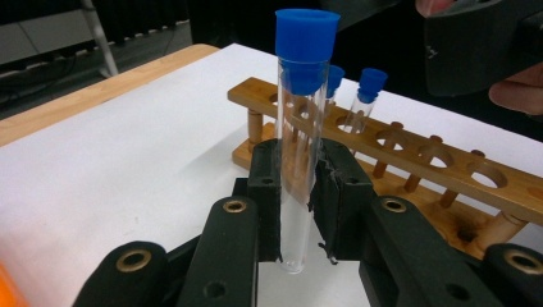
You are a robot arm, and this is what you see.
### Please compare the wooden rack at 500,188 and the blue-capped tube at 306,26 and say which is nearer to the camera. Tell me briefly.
Going with the blue-capped tube.

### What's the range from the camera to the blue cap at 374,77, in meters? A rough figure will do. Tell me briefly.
0.18 m.

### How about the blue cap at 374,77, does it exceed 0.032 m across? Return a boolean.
false

